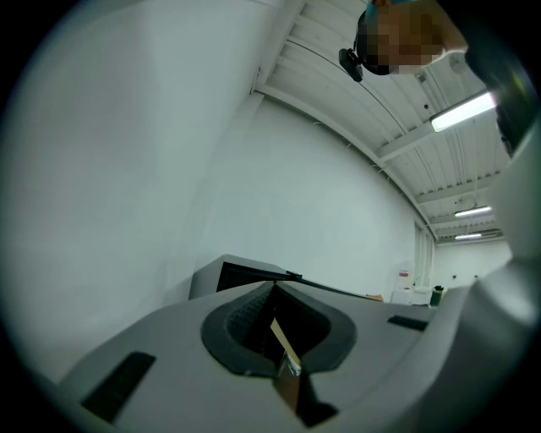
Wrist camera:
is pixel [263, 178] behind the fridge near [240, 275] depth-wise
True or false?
True
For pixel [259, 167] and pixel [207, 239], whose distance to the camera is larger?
Pixel [259, 167]
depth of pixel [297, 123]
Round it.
129 cm
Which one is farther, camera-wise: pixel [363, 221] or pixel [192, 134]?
Pixel [363, 221]
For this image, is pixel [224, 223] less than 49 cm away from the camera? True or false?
False
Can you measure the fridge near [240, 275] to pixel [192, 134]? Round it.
74 cm
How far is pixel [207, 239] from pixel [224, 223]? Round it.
16 cm
